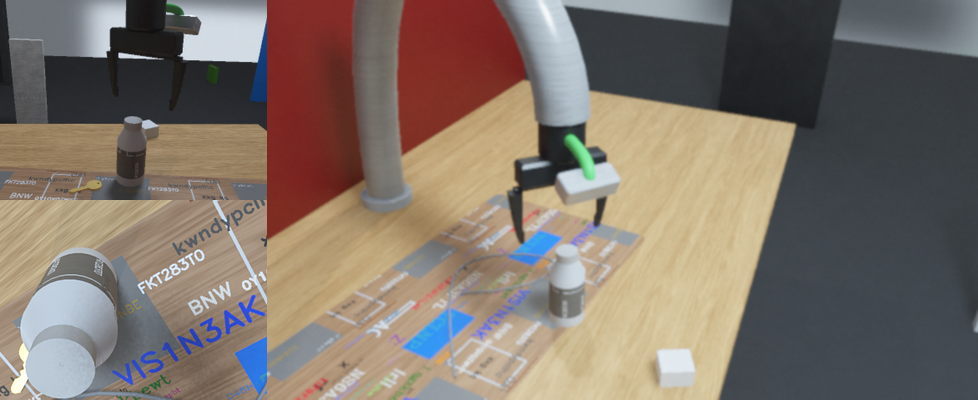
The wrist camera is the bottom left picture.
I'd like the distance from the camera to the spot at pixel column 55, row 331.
The camera is 6.3 inches from the spot at pixel column 55, row 331.
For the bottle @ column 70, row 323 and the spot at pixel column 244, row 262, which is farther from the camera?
The spot at pixel column 244, row 262.
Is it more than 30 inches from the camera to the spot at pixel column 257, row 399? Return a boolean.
false
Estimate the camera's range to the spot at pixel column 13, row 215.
9.6 inches or so.
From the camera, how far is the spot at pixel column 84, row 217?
The spot at pixel column 84, row 217 sits about 9.7 inches away.
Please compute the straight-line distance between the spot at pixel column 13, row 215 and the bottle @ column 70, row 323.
Around 4.4 inches, point to point.
